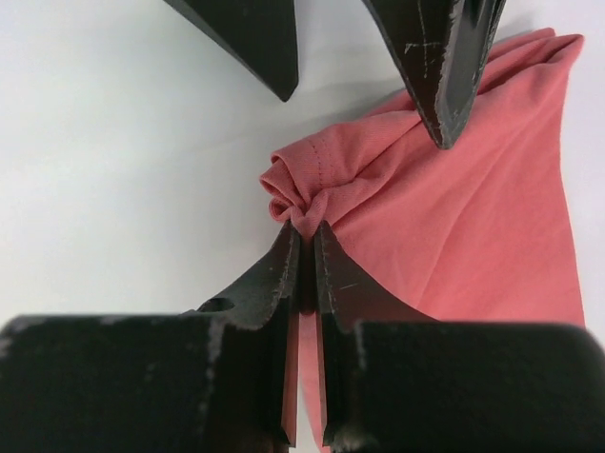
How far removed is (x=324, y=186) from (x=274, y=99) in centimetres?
6.7

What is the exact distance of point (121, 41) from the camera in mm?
181

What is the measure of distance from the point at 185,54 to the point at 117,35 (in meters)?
0.031

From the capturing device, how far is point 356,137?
18.7 centimetres

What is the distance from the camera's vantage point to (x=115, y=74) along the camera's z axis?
181 mm

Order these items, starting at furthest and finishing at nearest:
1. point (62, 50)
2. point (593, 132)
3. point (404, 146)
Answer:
1. point (593, 132)
2. point (404, 146)
3. point (62, 50)

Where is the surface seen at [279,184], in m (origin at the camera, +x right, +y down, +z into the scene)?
(-0.010, -0.019, 0.163)

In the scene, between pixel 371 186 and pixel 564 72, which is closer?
pixel 371 186

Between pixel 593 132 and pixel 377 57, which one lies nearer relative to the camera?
pixel 377 57

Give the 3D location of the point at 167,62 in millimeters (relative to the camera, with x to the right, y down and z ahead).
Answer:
(-68, -83, 189)

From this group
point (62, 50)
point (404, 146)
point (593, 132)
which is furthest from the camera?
point (593, 132)

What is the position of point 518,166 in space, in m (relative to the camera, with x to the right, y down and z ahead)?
(0.152, -0.043, 0.265)

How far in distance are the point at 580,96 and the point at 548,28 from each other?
3.05 inches

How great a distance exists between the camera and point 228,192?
0.685ft

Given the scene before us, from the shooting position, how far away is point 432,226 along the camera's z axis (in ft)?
0.794

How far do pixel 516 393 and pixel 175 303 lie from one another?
19.6 cm

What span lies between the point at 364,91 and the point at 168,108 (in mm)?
115

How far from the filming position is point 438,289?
25.4 centimetres

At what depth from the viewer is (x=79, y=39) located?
17.4 centimetres

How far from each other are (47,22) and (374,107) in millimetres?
173

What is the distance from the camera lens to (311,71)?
21.7cm

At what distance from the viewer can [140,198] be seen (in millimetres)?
193

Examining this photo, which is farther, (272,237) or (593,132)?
(593,132)
